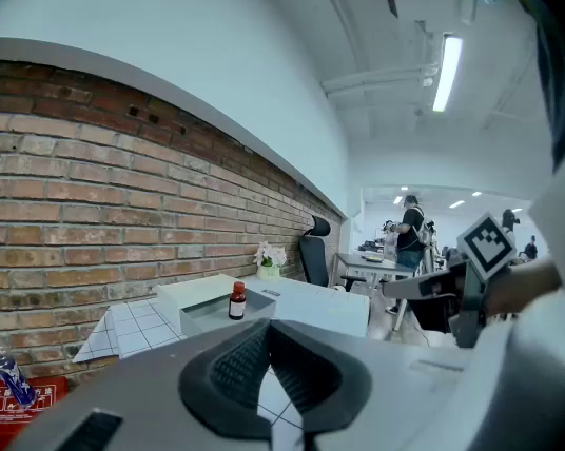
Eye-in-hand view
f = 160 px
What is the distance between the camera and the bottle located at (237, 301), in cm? Looks like 38.0 cm.
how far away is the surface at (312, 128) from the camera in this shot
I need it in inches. It's about 50.6 in away.
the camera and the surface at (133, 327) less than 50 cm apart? Yes.
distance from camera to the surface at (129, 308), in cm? It's about 30.6 cm away.
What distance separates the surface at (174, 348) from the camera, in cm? Around 5.4 cm.
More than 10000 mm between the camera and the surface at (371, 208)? No.
